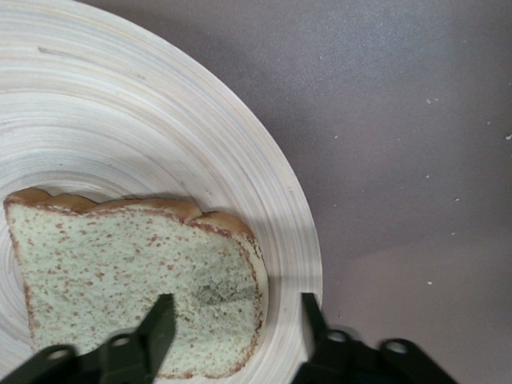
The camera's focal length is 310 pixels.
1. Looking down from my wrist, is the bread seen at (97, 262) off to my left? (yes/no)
Yes.
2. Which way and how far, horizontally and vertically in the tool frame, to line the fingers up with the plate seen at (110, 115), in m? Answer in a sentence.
It's 0.065 m to the left and 0.100 m up in the gripper's frame.
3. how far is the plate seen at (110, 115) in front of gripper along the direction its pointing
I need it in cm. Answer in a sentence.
The fingertips would come level with the plate seen at (110, 115) after a forward move of 0.8 cm.
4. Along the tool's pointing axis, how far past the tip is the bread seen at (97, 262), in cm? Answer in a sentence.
The fingertips would come level with the bread seen at (97, 262) after a forward move of 1.3 cm.
